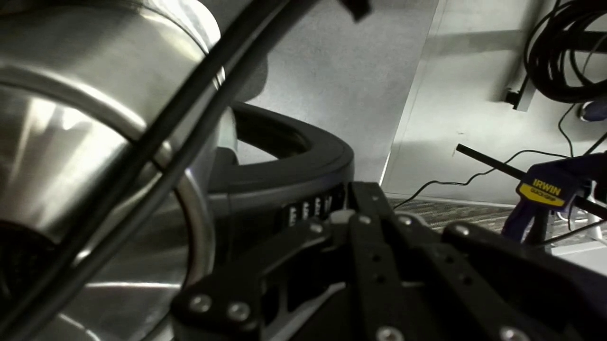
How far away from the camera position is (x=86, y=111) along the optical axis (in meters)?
0.097

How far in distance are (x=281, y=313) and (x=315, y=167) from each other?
0.076 metres

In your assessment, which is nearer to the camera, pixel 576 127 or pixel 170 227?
pixel 170 227

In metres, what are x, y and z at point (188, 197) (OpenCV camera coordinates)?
(-0.038, 0.009, 0.114)

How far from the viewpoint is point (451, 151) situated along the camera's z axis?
5.202 ft

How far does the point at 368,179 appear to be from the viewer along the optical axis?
41.8 cm

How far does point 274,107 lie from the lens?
0.356 m

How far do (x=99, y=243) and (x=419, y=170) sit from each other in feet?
5.199

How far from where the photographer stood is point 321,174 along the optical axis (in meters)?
0.160

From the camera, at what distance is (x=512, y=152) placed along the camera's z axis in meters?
1.689

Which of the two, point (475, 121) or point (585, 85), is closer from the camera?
point (585, 85)

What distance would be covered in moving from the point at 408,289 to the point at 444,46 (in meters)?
1.481

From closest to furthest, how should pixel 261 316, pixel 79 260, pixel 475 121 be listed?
pixel 261 316 → pixel 79 260 → pixel 475 121

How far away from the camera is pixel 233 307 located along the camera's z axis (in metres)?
0.086

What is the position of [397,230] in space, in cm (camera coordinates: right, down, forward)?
(3.3, 2.1, 12.3)

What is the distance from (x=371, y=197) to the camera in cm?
15.0

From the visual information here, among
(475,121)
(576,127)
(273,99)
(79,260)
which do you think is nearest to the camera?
(79,260)

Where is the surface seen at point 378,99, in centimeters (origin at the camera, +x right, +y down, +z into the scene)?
(8.2, -7.8, 38.0)

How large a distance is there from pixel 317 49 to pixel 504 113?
1.528 metres

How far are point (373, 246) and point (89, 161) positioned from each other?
8.7 centimetres

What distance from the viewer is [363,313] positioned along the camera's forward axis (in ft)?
0.244

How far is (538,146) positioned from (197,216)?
199.9cm

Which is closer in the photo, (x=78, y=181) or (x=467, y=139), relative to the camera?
(x=78, y=181)
